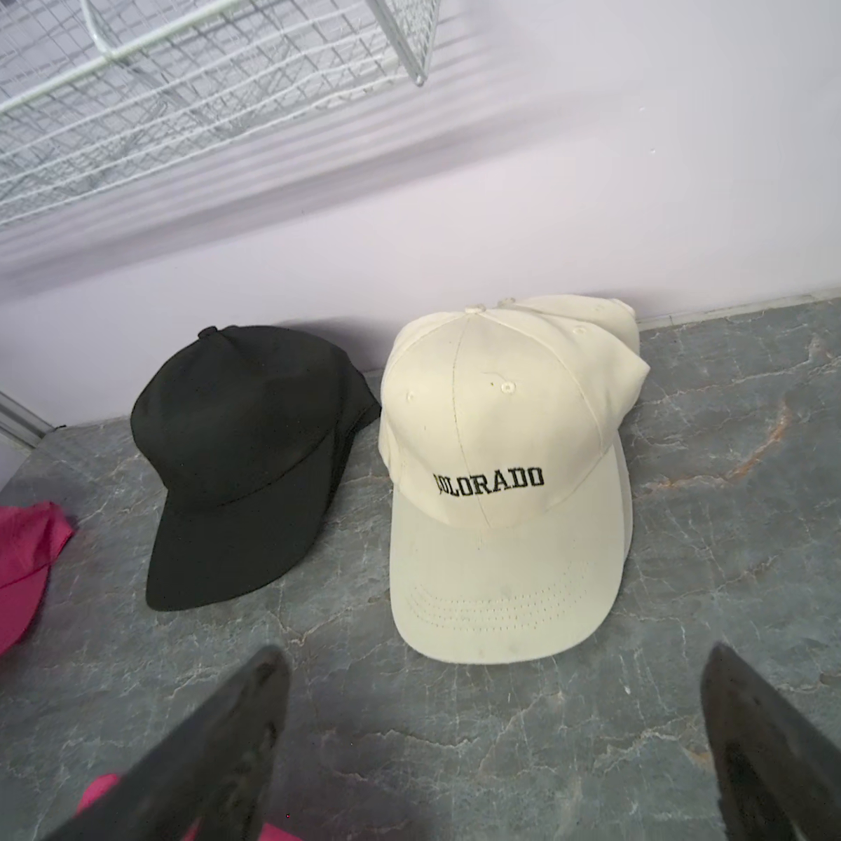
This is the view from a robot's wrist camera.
Query: Picture the camera frozen in place: which way must the black cap @ column 250, row 413 move to reach the horizontal centre of the image?
Result: right
Query: Is the brim @ column 502, row 593 situated within 0.3 m of the tips of the gripper's fingers, straight-line? Write 1 for yes and 0 for no.
Result: 1
Query: If the robot picked up the brim @ column 502, row 593 and carried it over to the black cap @ column 250, row 413, would it move up or down in the image?
Result: up
